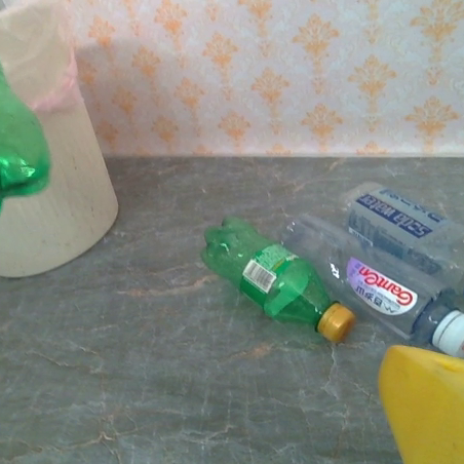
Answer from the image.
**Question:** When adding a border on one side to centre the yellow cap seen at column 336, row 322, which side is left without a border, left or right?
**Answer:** Left.

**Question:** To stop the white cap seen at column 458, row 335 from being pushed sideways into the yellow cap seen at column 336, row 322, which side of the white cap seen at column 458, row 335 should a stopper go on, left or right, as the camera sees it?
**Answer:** Left.

